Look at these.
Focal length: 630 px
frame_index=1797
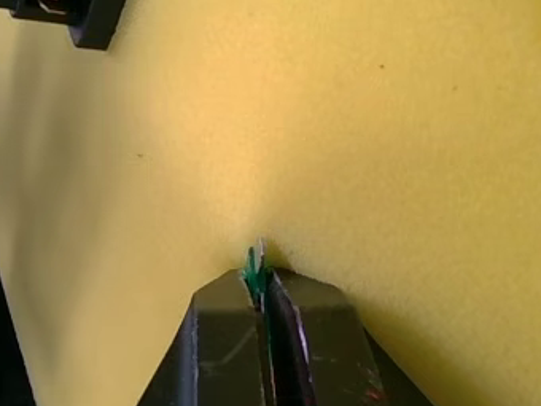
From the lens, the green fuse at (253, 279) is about 4.0 inches away.
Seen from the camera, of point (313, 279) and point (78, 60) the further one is point (78, 60).
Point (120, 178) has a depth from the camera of 5.7 inches.
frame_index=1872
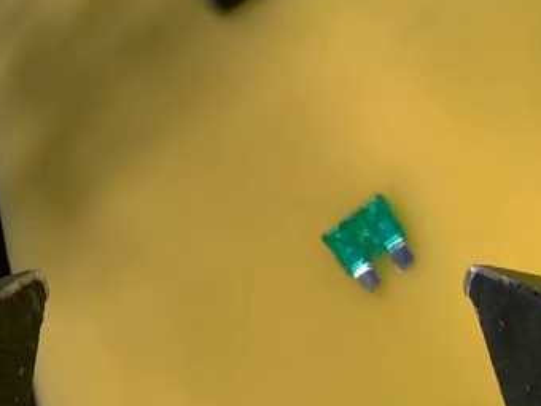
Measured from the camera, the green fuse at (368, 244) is 6.2 inches away.
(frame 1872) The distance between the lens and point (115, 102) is 9.0 inches.
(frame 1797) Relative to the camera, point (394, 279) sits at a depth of 3.1 inches.
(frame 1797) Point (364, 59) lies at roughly 3.3 inches from the camera.
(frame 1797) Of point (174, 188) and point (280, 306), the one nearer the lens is point (280, 306).
